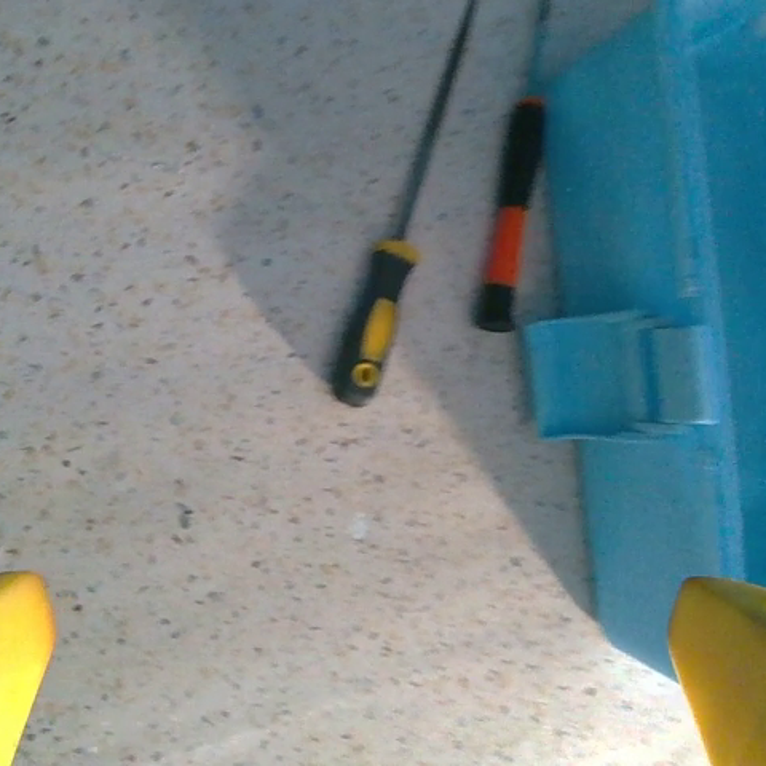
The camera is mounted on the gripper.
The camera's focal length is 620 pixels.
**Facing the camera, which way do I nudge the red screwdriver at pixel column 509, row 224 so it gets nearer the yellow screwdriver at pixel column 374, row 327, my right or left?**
right

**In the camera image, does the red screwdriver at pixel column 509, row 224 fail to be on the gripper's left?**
yes

